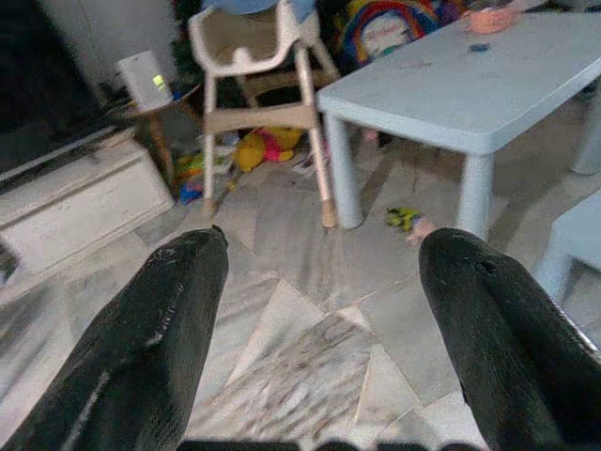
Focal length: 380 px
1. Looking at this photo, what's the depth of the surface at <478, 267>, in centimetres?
7.4 centimetres.
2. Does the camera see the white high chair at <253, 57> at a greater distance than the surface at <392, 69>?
Yep.
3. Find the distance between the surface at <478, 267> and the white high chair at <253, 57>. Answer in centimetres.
They're about 131.6 centimetres apart.
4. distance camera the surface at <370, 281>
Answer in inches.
Somewhere near 41.7 inches.
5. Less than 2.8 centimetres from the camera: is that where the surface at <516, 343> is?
Nope.
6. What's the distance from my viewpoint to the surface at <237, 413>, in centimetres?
Estimated at 85.7 centimetres.
